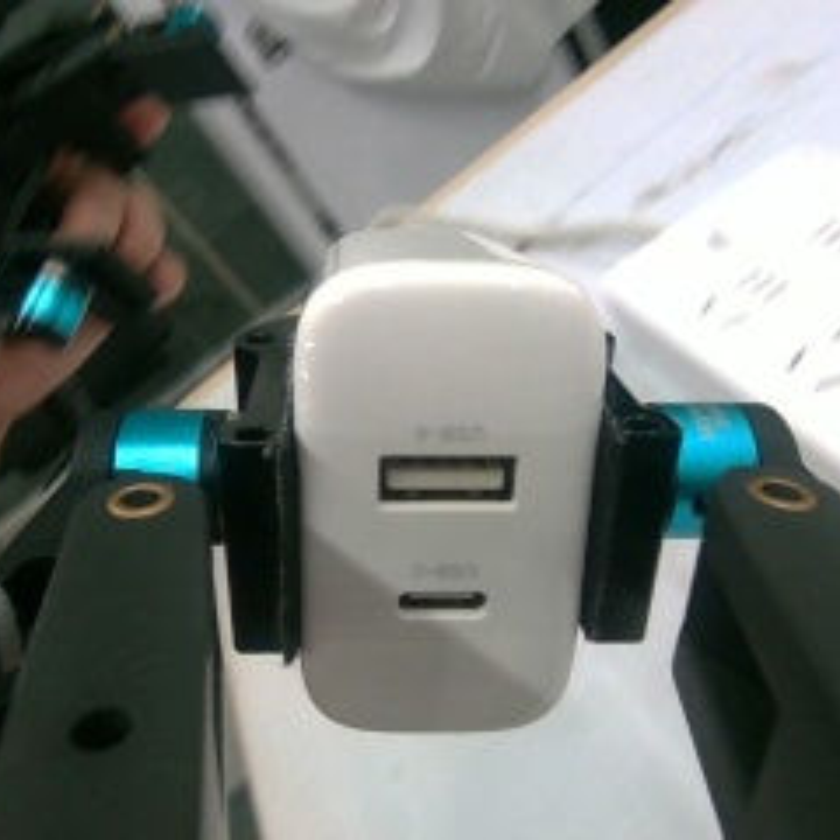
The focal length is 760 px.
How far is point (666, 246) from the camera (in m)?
0.270
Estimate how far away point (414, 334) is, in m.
0.079
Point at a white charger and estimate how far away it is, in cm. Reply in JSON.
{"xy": [446, 369], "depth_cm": 7.9}
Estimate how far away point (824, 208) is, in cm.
23.4
